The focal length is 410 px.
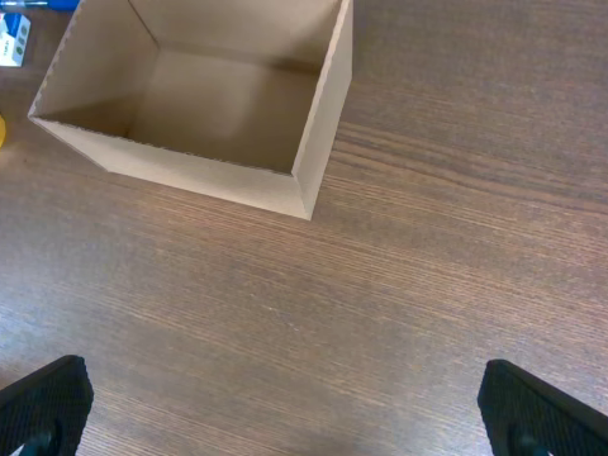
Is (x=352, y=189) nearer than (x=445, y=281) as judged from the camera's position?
No

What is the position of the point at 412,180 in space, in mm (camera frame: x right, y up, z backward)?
(87, 38, -337)

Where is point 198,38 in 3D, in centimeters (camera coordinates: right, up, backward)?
(-9.2, 16.5, -35.3)

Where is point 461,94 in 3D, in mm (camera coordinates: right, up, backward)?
(132, 112, -348)

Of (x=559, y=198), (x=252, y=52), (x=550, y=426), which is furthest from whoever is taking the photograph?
(x=252, y=52)

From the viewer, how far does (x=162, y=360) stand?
326 millimetres

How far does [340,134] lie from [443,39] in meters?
0.125

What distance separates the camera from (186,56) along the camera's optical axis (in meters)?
0.385

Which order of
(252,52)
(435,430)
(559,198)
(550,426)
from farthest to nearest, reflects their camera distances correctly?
1. (252,52)
2. (559,198)
3. (435,430)
4. (550,426)

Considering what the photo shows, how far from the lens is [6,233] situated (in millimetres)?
366

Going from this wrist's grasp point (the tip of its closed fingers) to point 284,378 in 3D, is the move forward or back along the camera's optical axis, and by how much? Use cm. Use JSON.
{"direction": "forward", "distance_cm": 21.9}

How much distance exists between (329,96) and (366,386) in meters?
0.211

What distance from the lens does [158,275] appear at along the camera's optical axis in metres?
0.342

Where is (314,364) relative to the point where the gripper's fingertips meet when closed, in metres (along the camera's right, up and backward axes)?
(0.012, -0.069, -0.219)

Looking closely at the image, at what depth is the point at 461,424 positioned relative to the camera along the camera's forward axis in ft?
0.965

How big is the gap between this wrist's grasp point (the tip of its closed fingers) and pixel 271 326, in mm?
233

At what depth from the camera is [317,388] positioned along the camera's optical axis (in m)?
0.310

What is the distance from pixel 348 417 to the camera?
303 mm

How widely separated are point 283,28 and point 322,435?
0.308 m

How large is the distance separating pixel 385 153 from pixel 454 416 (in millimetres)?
205

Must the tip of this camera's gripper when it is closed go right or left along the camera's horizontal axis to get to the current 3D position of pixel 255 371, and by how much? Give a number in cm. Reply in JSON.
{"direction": "left", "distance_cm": 3.4}

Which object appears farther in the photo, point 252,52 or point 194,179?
point 252,52

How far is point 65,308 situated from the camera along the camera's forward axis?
34.5cm

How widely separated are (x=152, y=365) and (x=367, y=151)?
249 mm

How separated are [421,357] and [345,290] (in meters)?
0.074

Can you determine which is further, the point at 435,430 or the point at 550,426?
the point at 435,430

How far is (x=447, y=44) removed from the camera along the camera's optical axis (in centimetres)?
35.9
